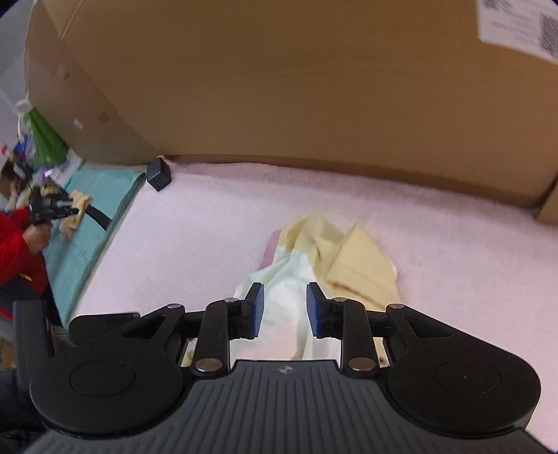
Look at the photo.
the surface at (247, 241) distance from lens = 34.8 centimetres
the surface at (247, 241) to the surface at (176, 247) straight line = 13.5 centimetres
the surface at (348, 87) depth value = 20.0 centimetres
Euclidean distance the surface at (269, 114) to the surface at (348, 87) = 10.7 centimetres
